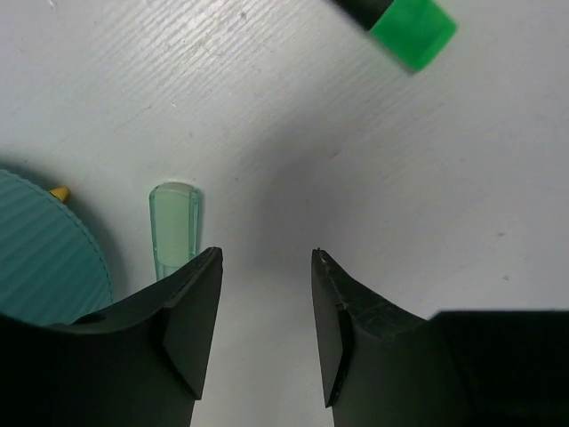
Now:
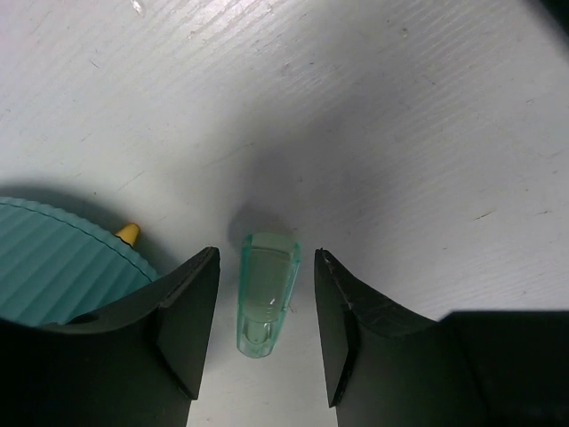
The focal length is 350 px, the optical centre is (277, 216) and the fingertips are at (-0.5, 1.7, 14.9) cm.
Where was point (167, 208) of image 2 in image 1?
[89, 169]
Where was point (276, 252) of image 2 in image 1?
[176, 197]
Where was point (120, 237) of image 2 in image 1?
[54, 196]
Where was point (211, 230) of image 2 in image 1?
[127, 186]
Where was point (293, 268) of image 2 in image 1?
[193, 209]
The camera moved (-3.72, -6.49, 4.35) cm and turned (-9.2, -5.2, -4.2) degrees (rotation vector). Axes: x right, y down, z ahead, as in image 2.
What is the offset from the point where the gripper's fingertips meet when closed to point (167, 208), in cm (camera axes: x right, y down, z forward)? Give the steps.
In image 1: (89, 169)
Lens distortion: small
Without the rotation = (89, 169) rotated by (9.2, 5.2, 4.2) degrees = (128, 101)
Parallax in y = 101 - 208 = -107 px
Pixels from centre = 101 - 216 = -115 px
Depth = (focal length · move down - pixels from centre · move ahead) / parallax = (350 · (-6.49) - (-115) · 4.35) / (-107) = (-2271.5 - (-500.25)) / (-107) = -1771.25 / (-107) = 16.6 cm
Right of the camera = (x - centre x) · depth / focal length = (167 - 277) · 16.6 / 350 = -5.2 cm
Down from the camera = (y - centre y) · depth / focal length = (208 - 216) · 16.6 / 350 = -0.4 cm
From the fingertips = (right, down, depth) - fingertips = (-5.2, -0.4, 16.6) - (-0.5, 1.7, 14.9) = (-4.7, -2.1, 1.7) cm
Between the fingers? no
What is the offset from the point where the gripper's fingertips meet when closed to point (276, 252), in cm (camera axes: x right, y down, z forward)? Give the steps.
In image 1: (176, 197)
Lens distortion: small
Without the rotation = (176, 197) rotated by (9.2, 5.2, 4.2) degrees = (211, 134)
Parallax in y = 134 - 252 = -118 px
Pixels from centre = 134 - 216 = -82 px
Depth = (focal length · move down - pixels from centre · move ahead) / parallax = (350 · (-6.49) - (-82) · 4.35) / (-118) = (-2271.5 - (-356.7)) / (-118) = -1914.8 / (-118) = 16.2 cm
Right of the camera = (x - centre x) · depth / focal length = (276 - 277) · 16.2 / 350 = 0.0 cm
Down from the camera = (y - centre y) · depth / focal length = (252 - 216) · 16.2 / 350 = 1.7 cm
From the fingertips = (right, down, depth) - fingertips = (0.0, 1.7, 16.2) - (-0.5, 1.7, 14.9) = (0.5, 0.0, 1.3) cm
Between the fingers? maybe
